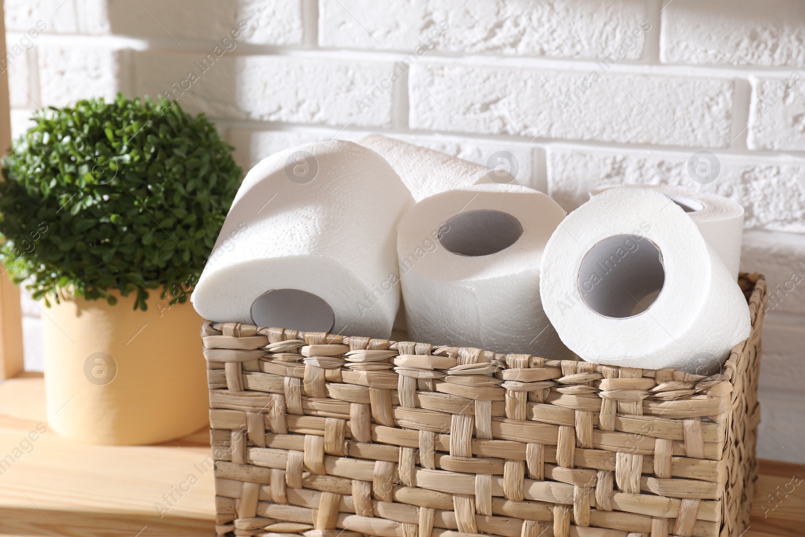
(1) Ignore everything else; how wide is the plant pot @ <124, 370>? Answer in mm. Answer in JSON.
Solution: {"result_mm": 108}
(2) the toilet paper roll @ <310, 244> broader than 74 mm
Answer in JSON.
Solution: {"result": true}
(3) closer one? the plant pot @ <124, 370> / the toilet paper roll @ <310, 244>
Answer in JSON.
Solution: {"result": "toilet paper roll"}
